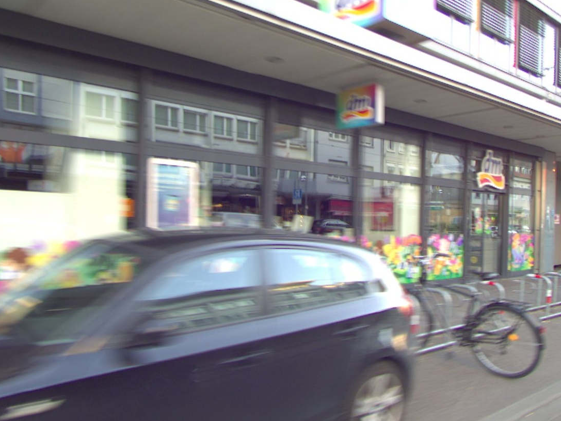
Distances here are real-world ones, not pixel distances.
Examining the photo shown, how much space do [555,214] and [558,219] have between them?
2.55m

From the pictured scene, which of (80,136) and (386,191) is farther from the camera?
(386,191)

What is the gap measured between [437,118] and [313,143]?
2.59 metres

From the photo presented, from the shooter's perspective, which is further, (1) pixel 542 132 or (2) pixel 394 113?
(1) pixel 542 132

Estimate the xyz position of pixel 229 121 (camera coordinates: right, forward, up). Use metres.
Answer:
(-0.87, 8.68, 1.44)

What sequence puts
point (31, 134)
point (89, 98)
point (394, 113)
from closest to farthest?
point (31, 134) → point (89, 98) → point (394, 113)

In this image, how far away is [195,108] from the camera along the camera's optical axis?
781 cm

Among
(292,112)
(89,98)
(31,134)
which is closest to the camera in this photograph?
(31,134)

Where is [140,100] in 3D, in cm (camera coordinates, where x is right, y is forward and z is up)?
(-174, 636, 130)

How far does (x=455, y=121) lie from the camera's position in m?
11.1

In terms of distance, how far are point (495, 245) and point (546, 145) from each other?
121 inches

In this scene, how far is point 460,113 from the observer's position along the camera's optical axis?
34.1 ft

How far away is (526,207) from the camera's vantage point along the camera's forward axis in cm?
1446

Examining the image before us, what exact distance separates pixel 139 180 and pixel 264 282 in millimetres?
2920

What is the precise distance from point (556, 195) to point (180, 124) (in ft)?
37.4

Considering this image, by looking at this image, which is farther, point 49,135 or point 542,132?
point 542,132

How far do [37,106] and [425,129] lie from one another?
7.16 m

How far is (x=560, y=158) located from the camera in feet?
59.0

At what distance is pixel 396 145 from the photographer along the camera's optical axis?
34.3ft

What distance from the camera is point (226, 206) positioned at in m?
14.7

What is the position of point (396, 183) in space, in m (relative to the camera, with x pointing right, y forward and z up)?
(2.34, 10.52, 0.52)

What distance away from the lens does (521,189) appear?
1357 centimetres

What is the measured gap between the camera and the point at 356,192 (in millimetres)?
9175
